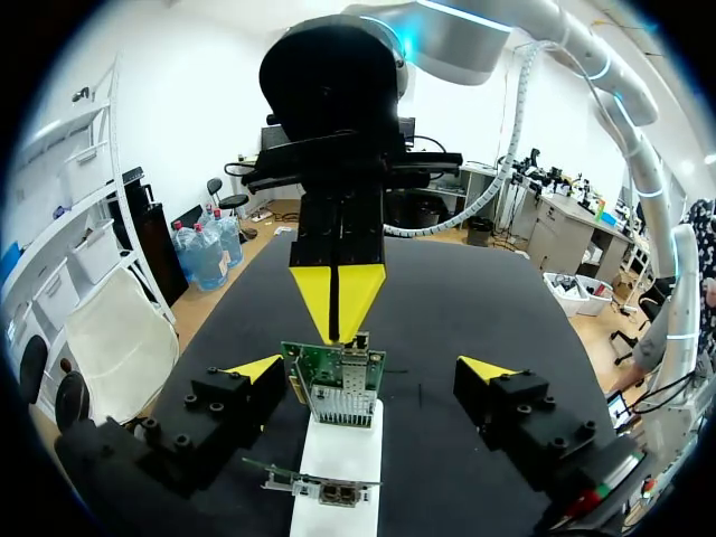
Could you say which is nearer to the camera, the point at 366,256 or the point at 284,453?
the point at 366,256

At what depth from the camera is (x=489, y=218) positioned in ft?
7.813

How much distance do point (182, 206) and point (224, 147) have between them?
2.765 ft

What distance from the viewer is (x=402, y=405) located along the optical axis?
0.243m

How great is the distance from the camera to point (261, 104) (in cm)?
228.7

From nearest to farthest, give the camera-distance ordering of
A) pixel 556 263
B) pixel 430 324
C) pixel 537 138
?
pixel 430 324 → pixel 556 263 → pixel 537 138

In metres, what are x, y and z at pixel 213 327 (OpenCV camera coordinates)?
(-0.252, 0.087, 0.313)

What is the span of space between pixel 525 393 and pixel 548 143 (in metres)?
3.261

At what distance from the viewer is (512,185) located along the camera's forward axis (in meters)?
1.972

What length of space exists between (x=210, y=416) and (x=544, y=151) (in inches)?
129.88

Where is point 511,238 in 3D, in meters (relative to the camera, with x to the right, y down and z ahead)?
(1.601, -0.390, 2.275)

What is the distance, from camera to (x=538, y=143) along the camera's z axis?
1964 millimetres

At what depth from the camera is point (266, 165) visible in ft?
0.413

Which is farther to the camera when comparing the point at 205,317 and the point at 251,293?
the point at 205,317

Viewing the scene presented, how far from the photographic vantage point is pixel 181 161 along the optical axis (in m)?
1.444

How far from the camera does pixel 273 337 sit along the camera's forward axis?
0.315 m

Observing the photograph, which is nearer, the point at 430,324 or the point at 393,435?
the point at 393,435

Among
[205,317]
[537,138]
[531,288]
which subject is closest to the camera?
[531,288]

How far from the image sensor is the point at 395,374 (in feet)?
0.917

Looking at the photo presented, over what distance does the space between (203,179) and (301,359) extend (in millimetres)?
2518

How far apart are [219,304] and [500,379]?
0.423 metres

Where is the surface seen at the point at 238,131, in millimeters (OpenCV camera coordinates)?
(-1528, -1670, 2083)

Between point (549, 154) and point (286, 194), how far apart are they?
140.76 inches
